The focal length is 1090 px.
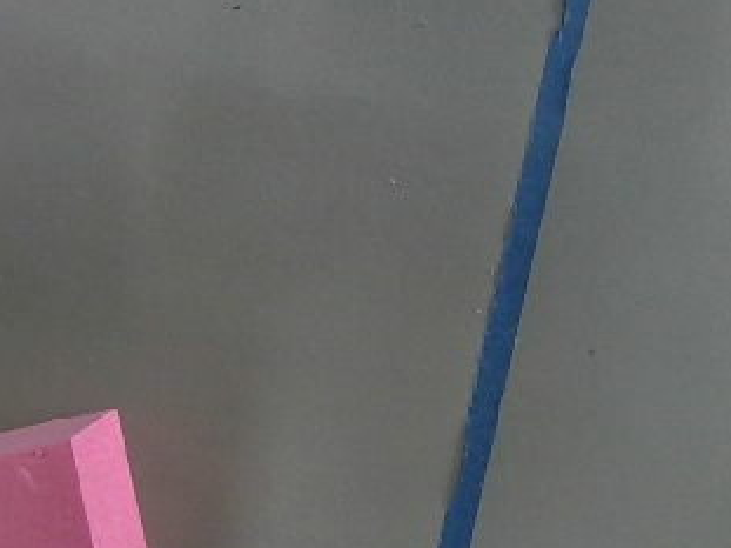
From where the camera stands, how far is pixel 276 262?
360 mm

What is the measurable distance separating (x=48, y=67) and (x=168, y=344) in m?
0.10

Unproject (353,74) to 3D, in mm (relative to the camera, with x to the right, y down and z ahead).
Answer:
(-4, -67, 359)

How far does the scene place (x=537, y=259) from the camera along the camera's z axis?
14.26 inches

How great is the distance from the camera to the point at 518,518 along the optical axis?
364 millimetres

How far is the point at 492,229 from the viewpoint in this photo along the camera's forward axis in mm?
361

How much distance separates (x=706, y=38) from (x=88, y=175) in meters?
0.21

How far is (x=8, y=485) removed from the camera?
298 mm

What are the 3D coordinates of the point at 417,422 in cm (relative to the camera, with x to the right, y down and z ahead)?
(1.7, 4.8, 36.2)

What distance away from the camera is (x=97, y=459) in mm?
322

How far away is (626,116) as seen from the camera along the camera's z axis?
1.186 ft

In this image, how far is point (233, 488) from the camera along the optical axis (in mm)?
361

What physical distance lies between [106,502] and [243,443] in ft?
0.18

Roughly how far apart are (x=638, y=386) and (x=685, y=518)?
1.77 inches

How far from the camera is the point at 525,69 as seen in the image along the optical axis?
0.36m

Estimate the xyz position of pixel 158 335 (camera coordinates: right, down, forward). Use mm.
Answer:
(-69, 20, 360)

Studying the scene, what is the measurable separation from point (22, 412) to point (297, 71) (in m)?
0.15

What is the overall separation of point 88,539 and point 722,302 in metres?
0.21
